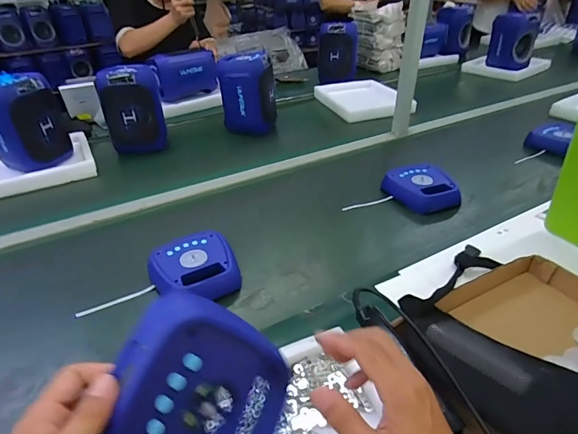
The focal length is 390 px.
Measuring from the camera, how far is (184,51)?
1468mm

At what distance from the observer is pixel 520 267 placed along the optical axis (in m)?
0.683

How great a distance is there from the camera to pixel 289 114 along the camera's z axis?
1426 mm

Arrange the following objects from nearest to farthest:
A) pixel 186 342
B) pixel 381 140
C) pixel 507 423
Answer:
1. pixel 186 342
2. pixel 507 423
3. pixel 381 140

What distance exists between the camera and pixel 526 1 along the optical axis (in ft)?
6.389

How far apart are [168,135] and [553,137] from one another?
1.179m

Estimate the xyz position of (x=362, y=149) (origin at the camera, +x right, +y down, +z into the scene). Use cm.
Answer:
(24.8, -22.7, 130.3)

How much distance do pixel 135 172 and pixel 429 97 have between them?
1.400m

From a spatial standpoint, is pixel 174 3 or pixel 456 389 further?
pixel 174 3

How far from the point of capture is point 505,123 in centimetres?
135.9

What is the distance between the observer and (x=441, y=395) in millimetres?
504

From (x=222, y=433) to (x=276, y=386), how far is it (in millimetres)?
64

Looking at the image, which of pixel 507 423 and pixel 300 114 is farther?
pixel 300 114

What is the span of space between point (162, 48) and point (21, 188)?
0.788 m

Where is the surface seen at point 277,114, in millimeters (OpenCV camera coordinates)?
(-41, -380, 1429)

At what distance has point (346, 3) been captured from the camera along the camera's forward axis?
1866 mm

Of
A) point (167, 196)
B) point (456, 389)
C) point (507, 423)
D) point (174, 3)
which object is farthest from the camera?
point (174, 3)

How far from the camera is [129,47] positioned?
4.920ft

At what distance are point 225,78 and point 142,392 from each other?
110.2 cm

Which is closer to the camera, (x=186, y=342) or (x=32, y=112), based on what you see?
(x=186, y=342)

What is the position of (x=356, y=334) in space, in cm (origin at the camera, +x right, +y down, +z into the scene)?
(6.4, 11.2, 36.7)

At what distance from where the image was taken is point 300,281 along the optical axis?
0.739m

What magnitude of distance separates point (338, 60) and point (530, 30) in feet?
2.623
